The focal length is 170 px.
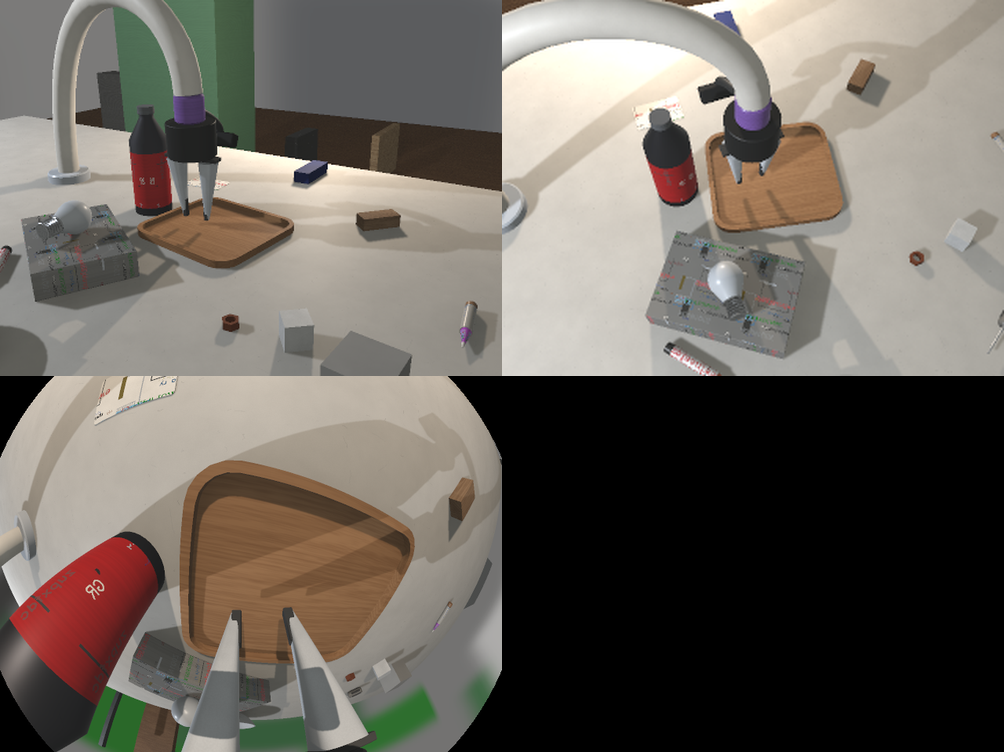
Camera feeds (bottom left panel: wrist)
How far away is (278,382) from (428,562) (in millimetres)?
258

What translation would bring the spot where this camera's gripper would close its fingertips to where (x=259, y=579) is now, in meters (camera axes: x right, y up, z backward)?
(-0.002, 0.027, -0.002)

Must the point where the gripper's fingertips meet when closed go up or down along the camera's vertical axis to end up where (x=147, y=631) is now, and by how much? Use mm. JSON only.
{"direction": "down", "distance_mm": 45}

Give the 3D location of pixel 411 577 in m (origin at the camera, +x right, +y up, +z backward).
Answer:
(0.204, -0.017, -0.145)

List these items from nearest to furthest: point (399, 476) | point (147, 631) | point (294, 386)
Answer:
point (294, 386) → point (399, 476) → point (147, 631)

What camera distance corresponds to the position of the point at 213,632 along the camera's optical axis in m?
0.166

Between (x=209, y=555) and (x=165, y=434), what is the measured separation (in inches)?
3.93

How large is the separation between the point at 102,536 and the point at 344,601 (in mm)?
247

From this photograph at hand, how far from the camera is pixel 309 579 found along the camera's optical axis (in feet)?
0.449

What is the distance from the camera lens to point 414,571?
14.1cm

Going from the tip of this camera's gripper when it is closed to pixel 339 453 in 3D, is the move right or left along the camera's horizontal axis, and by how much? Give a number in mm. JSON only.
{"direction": "right", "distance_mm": 55}

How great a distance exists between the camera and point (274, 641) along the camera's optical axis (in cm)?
17.4

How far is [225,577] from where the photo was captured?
0.135 metres

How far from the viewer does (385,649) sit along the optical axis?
0.220 meters

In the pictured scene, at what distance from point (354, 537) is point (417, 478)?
0.105 metres

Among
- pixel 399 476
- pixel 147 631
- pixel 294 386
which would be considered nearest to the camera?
pixel 294 386

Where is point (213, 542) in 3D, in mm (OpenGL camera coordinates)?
(-27, 16, -121)

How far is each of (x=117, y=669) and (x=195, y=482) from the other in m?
0.434

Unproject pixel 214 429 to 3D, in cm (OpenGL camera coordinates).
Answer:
(-2.4, 9.0, -8.6)

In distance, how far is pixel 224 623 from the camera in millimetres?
159

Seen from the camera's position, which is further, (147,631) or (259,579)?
(147,631)

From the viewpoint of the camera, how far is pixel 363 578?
138 mm

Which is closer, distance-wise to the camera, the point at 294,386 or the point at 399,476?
the point at 294,386

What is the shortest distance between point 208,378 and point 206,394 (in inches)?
0.66

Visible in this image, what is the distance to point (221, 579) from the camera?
0.445 feet

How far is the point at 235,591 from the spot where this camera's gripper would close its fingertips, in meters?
0.029
